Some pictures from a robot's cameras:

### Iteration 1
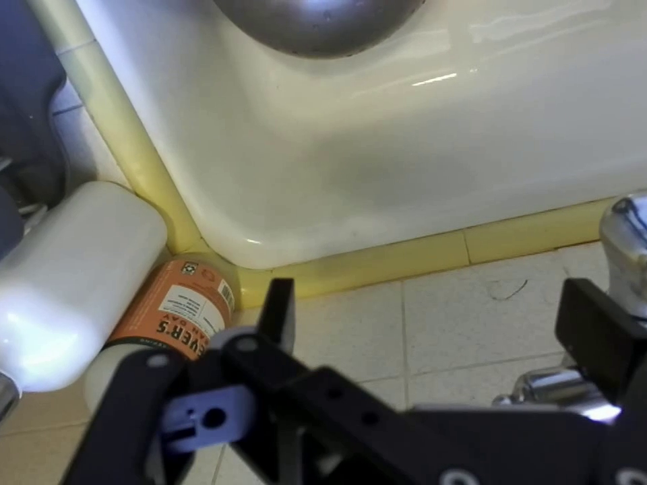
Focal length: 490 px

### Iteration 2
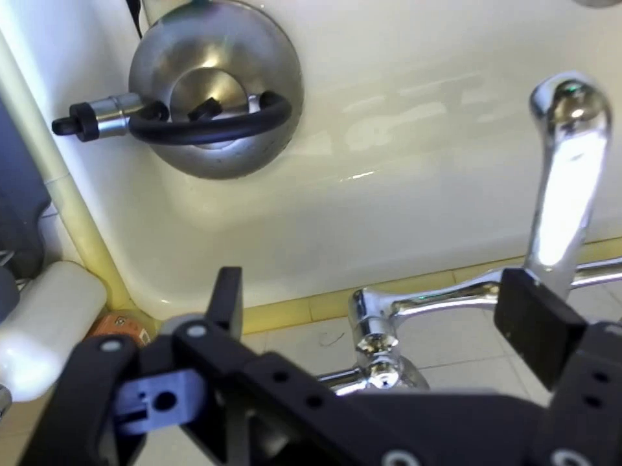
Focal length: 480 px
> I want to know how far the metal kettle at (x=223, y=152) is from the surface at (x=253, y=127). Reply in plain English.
Roughly 11.1 cm.
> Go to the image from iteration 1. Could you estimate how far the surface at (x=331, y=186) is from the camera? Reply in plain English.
The depth is 42.6 cm.
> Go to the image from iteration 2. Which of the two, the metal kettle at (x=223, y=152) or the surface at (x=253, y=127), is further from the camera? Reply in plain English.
I'd go with the metal kettle at (x=223, y=152).
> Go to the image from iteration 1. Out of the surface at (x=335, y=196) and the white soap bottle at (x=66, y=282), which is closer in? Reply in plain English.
The white soap bottle at (x=66, y=282), it seems.
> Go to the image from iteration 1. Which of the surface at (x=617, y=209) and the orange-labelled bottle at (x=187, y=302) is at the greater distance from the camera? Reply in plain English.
The orange-labelled bottle at (x=187, y=302), it's more distant.
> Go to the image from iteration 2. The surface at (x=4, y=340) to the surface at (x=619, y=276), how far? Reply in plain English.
Roughly 45.5 cm.
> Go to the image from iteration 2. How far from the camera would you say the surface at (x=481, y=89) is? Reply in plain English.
It's roughly 57.2 cm from the lens.
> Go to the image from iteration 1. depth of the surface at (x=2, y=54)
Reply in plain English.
Roughly 27.8 cm from the viewpoint.
